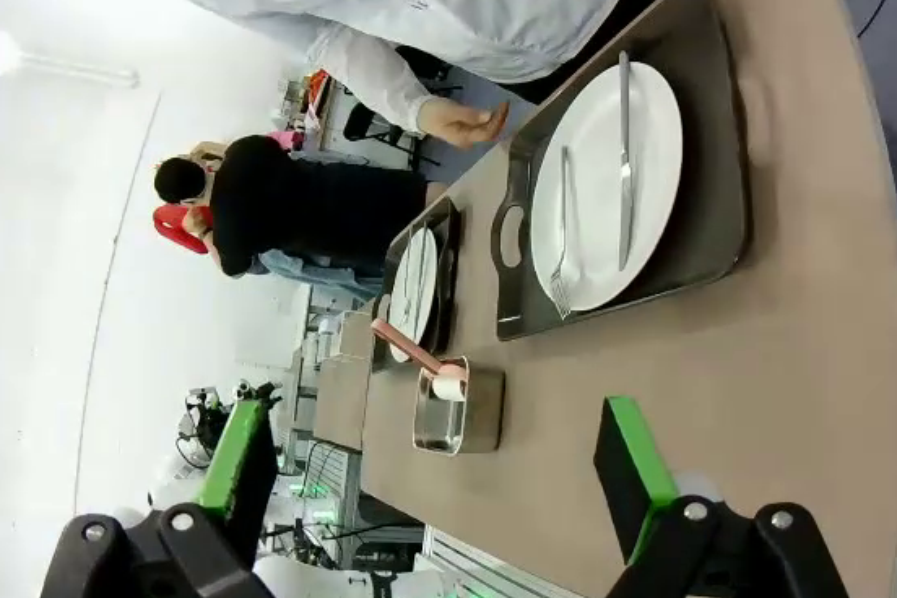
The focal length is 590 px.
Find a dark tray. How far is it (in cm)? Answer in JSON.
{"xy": [680, 38], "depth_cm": 52.2}
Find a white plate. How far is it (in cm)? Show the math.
Pixel: (589, 127)
Opposite edges: (570, 296), (647, 65)
Apparent size = √((647 − 570)² + (296 − 65)²) = 243 px
Real size ≈ 24.7 cm
Depth = focal length × real size / apparent size = 590 × 24.7 / 243 = 60.0 cm
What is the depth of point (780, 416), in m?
0.341
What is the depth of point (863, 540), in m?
0.253
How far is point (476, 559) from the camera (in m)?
0.967
